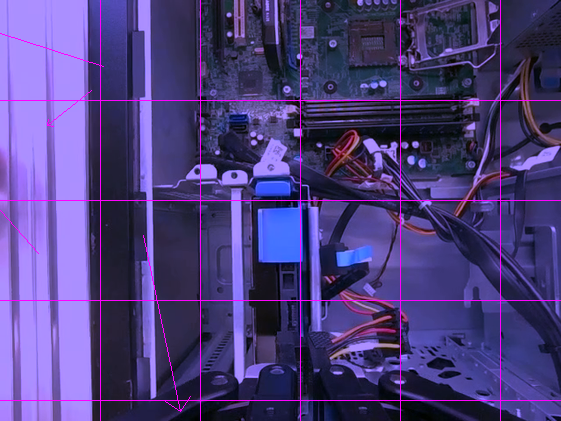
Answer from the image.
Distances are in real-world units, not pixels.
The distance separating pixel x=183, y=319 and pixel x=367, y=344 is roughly 14.4 cm.
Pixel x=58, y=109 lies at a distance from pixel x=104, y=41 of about 23.3 cm.
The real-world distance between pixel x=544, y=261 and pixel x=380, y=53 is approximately 21.0 cm.
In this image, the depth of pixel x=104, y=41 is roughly 15.7 cm.
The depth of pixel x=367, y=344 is 17.6 cm.
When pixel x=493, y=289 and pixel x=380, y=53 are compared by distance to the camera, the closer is pixel x=493, y=289.
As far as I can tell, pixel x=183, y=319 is 26.1 cm from the camera.
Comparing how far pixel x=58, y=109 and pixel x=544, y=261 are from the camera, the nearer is pixel x=544, y=261.
